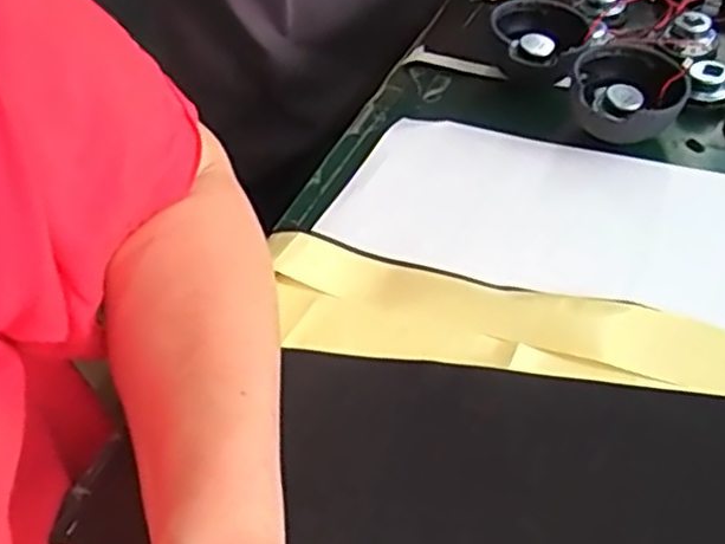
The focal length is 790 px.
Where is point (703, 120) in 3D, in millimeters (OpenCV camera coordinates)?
(199, -89, 461)

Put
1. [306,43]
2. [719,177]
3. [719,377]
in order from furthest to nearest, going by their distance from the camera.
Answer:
[306,43]
[719,177]
[719,377]

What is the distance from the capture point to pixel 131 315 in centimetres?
30.9

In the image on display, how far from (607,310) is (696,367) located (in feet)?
0.14

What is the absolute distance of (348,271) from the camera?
398 mm

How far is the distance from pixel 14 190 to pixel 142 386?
0.08m

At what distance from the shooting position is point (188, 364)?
0.27 metres

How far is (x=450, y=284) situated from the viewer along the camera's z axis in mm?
375

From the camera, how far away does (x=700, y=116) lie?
1.514 feet

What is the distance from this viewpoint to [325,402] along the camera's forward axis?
0.34m

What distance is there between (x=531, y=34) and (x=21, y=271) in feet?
1.13

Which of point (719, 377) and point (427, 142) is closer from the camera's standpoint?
point (719, 377)

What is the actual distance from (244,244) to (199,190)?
3.4 cm

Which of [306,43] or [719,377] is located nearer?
[719,377]

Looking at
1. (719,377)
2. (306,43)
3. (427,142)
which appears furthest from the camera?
(306,43)

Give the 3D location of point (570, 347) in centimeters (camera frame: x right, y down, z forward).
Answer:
(8.9, 3.2, 33.4)

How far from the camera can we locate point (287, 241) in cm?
40.8

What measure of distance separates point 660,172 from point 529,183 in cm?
7.1

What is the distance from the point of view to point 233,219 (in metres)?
0.34

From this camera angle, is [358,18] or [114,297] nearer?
[114,297]

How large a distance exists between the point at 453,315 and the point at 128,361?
14.5 cm

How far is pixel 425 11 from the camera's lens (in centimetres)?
76.0

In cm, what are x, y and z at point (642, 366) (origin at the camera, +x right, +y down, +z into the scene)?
(11.6, 3.9, 32.4)
